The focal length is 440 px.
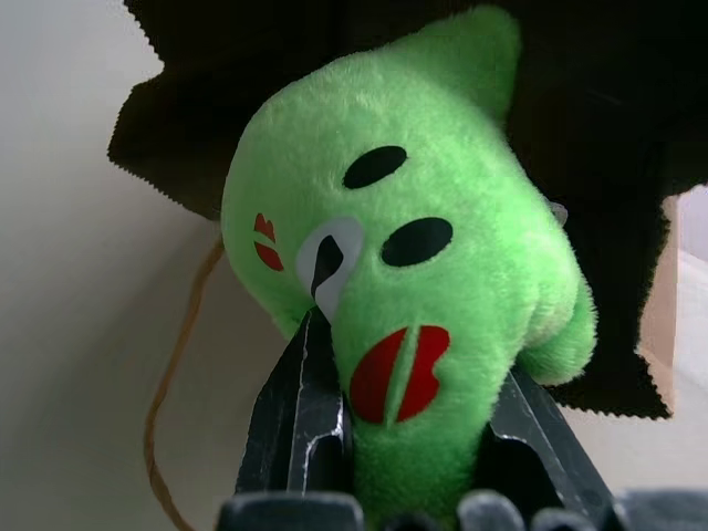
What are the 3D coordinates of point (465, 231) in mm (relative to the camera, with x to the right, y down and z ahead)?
(16, -5, 59)

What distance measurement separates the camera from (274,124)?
0.263ft

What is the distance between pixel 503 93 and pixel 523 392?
6.0cm

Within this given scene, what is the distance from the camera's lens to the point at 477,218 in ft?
0.20

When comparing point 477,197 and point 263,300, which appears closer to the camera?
point 477,197

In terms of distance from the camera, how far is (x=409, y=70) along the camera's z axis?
0.246 feet

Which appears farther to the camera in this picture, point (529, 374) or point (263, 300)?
point (263, 300)

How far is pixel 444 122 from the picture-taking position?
69mm

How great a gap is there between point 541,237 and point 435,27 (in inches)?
2.16

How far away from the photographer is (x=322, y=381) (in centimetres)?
6.3

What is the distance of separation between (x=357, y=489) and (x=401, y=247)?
34 millimetres

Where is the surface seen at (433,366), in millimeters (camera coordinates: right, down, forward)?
(11, 13, 56)

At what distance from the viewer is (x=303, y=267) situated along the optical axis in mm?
77

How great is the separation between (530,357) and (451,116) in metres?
0.04

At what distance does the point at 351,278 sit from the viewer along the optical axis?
64 millimetres

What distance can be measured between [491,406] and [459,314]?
14 millimetres

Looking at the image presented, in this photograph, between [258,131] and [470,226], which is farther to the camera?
[258,131]

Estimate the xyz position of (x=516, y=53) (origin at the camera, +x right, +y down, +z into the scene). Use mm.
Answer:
(34, -43, 88)

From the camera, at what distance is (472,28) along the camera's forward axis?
0.09 m

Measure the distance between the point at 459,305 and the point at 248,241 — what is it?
0.170ft

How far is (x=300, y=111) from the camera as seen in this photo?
3.07 inches
